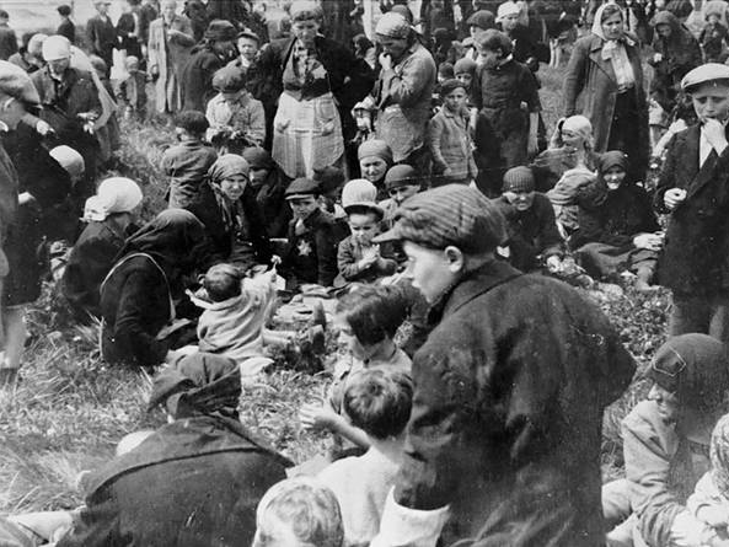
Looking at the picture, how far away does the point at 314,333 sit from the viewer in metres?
6.32

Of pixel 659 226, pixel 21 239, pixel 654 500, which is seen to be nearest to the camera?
pixel 654 500

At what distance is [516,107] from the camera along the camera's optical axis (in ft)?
30.2

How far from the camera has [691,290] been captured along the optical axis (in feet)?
19.2

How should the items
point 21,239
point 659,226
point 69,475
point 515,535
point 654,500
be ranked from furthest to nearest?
point 659,226
point 21,239
point 69,475
point 654,500
point 515,535

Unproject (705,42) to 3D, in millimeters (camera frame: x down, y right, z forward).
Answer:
(-2317, 3414, 12231)

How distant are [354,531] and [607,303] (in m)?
3.21

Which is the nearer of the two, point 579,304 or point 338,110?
point 579,304

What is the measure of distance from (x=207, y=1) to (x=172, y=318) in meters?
5.64

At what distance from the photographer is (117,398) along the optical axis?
19.5 ft

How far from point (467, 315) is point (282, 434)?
7.88 feet

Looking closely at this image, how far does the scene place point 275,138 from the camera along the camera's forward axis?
335 inches

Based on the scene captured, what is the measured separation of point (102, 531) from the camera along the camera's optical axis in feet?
12.2

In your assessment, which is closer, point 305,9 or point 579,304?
point 579,304

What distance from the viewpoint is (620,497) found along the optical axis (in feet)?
14.9

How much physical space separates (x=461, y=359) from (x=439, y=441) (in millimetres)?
224

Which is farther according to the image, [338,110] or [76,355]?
[338,110]

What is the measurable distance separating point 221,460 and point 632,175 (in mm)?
5065

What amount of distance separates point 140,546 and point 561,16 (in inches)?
402

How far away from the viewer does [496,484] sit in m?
3.35

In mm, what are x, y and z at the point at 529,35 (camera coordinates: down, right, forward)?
(-2258, 1560, 11562)

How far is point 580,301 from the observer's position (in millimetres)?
3368

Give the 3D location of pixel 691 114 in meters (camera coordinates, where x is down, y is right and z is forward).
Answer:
(-1.20, 2.48, 9.25)
